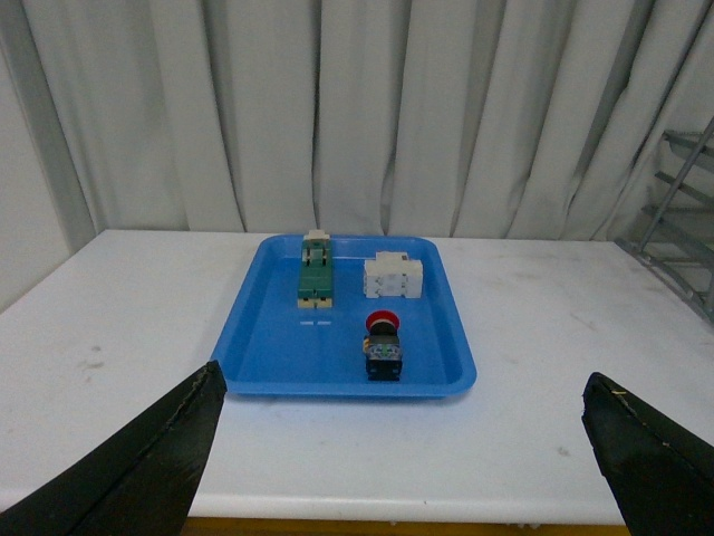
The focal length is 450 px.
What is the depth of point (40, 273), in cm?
63.4
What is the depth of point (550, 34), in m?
0.576
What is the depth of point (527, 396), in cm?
45.2
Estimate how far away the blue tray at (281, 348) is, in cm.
51.1
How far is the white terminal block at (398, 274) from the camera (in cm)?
59.0
